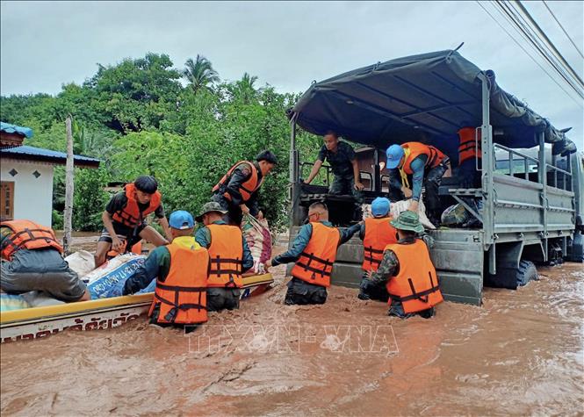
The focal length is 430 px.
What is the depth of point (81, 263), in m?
4.438
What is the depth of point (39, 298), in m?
2.109
